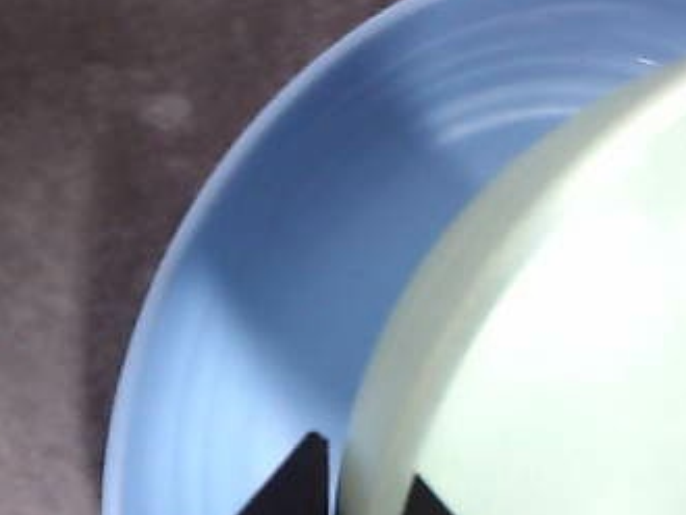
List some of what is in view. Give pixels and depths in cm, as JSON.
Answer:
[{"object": "plate", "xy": [269, 297], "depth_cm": 17.4}]

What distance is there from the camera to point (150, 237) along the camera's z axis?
178mm

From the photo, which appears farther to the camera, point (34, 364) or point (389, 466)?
point (34, 364)

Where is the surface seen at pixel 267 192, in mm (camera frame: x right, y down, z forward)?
(-13, -12, 167)

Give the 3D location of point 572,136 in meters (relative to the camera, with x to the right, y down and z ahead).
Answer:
(0.026, -0.014, 0.106)

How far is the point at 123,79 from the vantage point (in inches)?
6.84

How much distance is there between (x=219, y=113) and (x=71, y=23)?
0.031 meters

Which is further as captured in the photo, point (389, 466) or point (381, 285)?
point (381, 285)

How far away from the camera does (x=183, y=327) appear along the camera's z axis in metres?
0.164

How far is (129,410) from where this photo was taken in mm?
159

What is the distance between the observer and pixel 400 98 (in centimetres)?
17.8

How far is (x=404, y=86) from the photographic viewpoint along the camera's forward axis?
17.7 centimetres

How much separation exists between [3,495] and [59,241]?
0.155 feet

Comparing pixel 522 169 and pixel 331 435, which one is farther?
pixel 331 435

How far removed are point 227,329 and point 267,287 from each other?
0.011 m

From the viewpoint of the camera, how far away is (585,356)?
15.7 centimetres

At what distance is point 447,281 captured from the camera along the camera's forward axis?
0.336ft

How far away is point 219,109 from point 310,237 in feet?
0.100
